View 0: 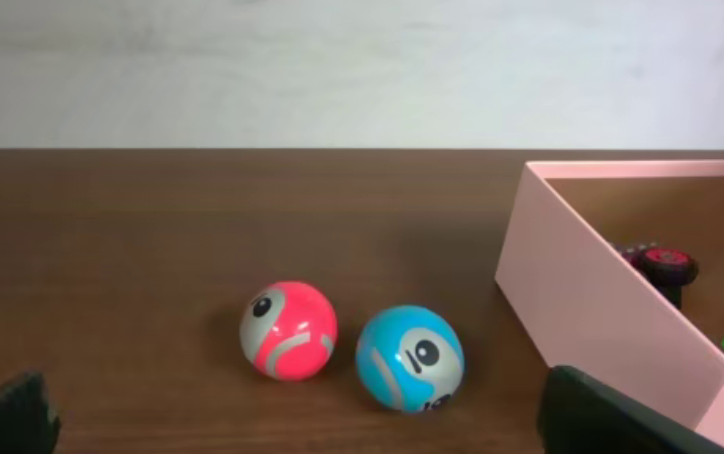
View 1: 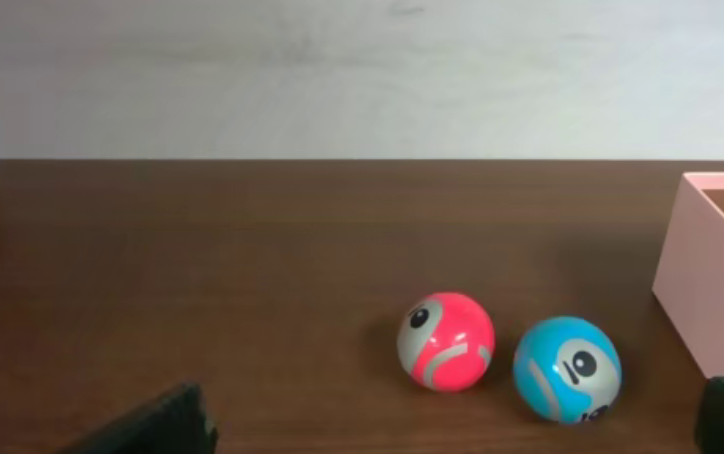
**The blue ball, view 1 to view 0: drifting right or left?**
Left

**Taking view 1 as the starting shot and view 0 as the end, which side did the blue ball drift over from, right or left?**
Right

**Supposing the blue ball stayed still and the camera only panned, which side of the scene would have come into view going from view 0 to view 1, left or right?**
Left

